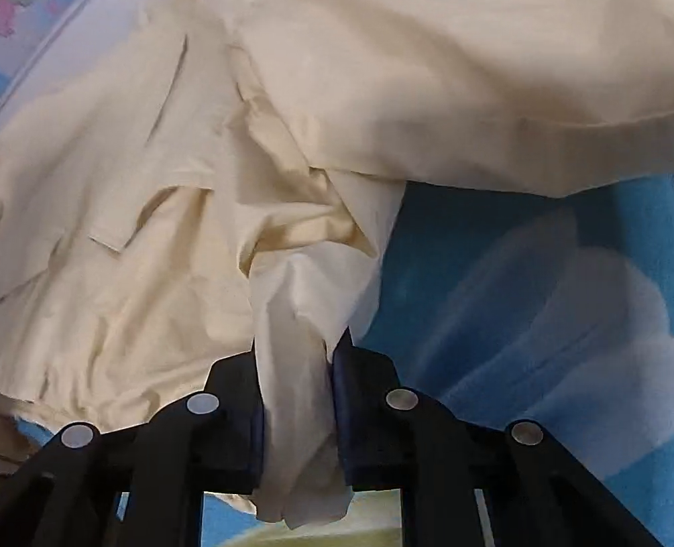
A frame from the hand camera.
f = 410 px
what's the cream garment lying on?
It's lying on a blue fabric with a pale flower-like pattern.

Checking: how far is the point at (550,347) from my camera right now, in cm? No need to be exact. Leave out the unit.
11

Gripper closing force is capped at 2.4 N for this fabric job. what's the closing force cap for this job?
2.4 N

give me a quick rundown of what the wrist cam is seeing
A black two-jaw gripper is pinching a section of a cream-coloured garment. The rest of the garment is spread out and bunched up around it. Underneath is a blue fabric with a large pale flower-like print.

